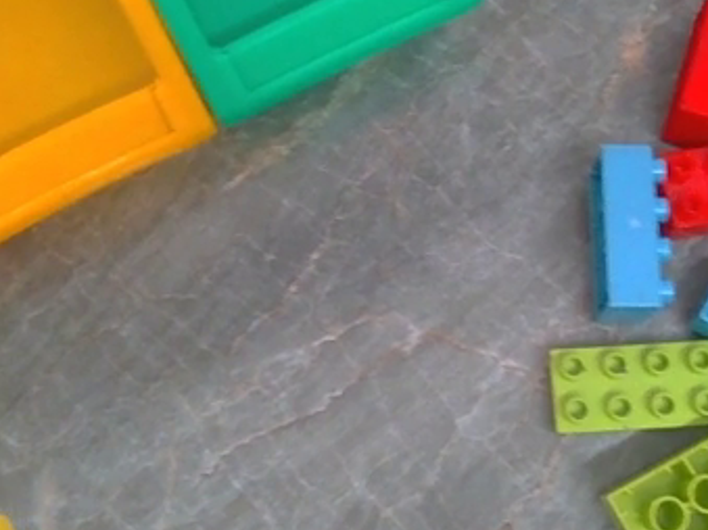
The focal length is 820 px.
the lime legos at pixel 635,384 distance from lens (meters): 0.30
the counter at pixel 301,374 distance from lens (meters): 0.33
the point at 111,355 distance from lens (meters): 0.34
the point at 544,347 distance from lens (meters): 0.32
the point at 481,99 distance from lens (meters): 0.35
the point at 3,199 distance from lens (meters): 0.32
